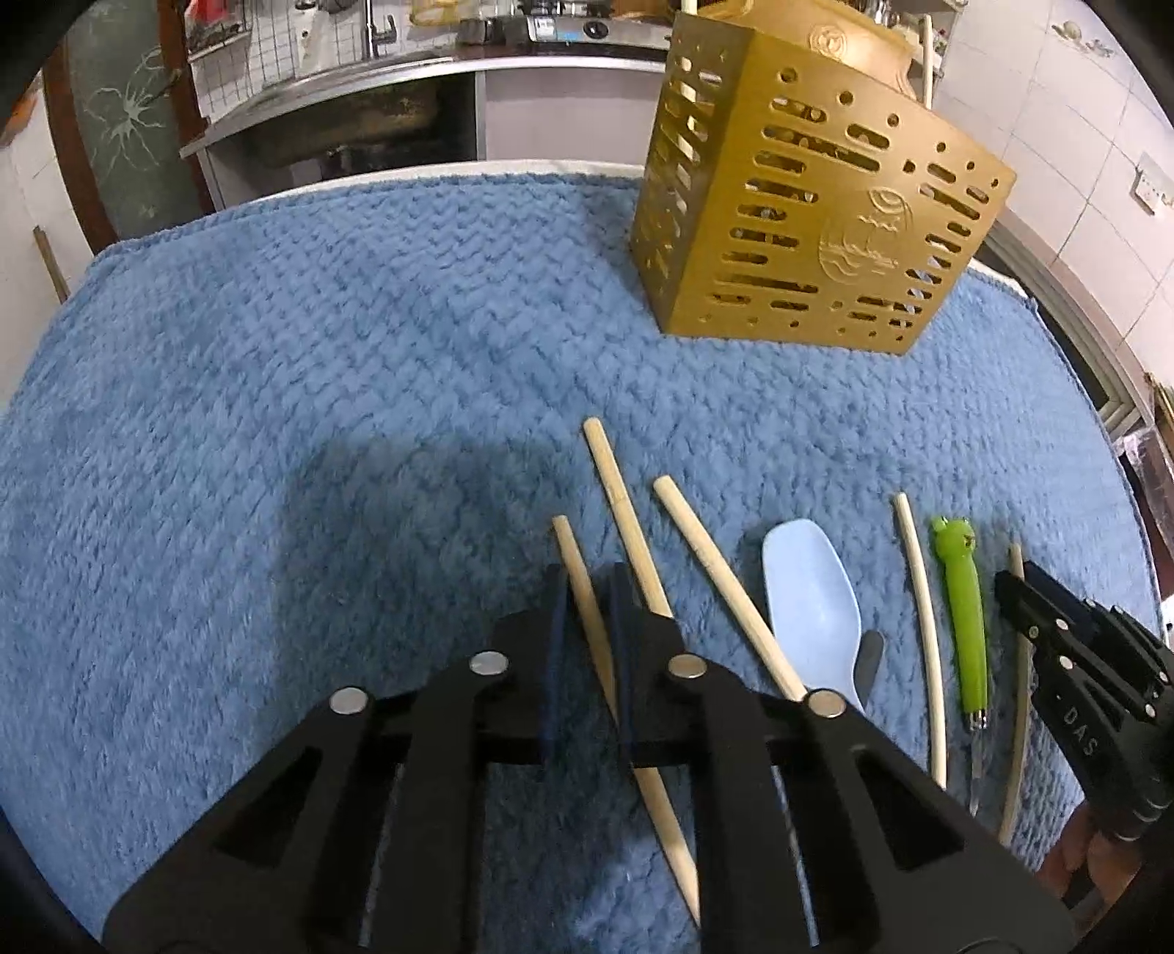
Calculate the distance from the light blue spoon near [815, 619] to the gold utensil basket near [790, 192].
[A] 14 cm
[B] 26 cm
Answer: [A] 14 cm
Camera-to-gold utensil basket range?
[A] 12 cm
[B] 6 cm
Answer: [A] 12 cm
